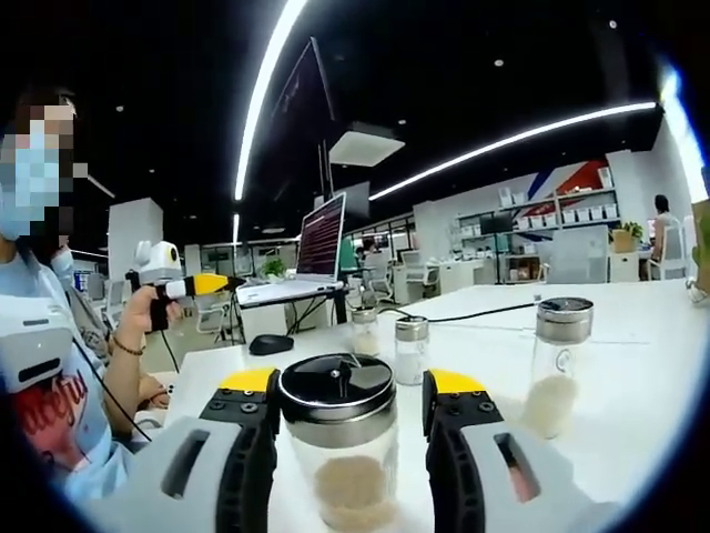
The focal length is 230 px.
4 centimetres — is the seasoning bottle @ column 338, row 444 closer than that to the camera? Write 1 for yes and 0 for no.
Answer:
0
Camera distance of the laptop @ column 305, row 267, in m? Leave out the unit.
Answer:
0.798
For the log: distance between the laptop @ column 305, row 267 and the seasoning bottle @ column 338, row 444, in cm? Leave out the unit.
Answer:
74.6
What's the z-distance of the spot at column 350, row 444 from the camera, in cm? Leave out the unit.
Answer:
7.2
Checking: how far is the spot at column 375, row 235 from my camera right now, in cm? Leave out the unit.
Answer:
544.8
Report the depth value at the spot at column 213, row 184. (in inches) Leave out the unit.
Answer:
141.9
